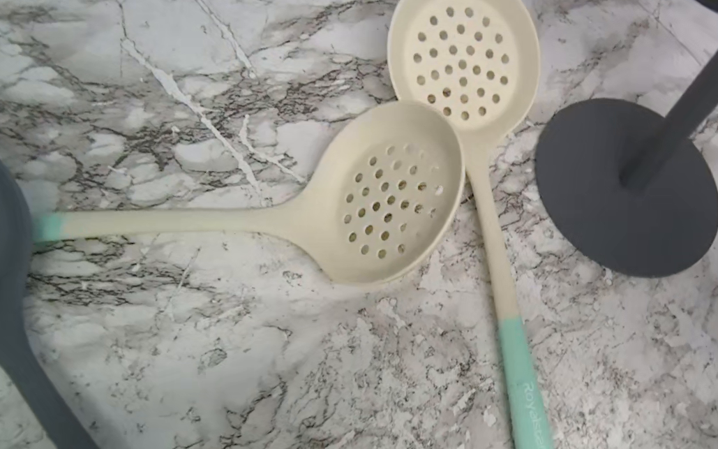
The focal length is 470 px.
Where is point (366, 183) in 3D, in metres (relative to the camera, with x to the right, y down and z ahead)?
(0.007, -0.021, 0.285)

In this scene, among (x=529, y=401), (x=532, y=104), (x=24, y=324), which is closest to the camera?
(x=529, y=401)

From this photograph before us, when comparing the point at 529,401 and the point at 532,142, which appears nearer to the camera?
the point at 529,401

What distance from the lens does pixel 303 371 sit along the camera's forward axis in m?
0.248

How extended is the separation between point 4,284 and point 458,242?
227mm

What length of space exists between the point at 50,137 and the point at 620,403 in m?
0.349

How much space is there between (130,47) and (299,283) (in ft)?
0.588

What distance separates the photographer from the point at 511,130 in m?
0.310

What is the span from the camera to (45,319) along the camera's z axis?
26.4 centimetres

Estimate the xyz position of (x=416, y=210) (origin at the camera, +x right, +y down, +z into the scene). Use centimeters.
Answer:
(3.4, -0.6, 26.0)

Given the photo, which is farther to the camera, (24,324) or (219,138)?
(219,138)

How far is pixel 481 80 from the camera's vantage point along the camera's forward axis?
1.055 ft

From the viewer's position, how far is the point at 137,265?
0.277m

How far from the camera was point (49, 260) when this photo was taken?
0.915 ft

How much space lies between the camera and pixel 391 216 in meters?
0.266

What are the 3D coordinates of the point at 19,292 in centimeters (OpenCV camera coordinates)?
(-15.5, 3.3, 26.0)

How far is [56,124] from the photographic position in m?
0.316

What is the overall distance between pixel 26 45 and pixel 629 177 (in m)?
0.374

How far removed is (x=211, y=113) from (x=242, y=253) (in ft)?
0.301

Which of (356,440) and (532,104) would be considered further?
(532,104)

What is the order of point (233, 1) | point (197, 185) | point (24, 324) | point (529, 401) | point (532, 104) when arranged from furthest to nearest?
point (233, 1) > point (532, 104) > point (197, 185) > point (24, 324) > point (529, 401)

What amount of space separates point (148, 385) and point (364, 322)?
10.7cm

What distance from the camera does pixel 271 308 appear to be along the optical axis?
26.4cm
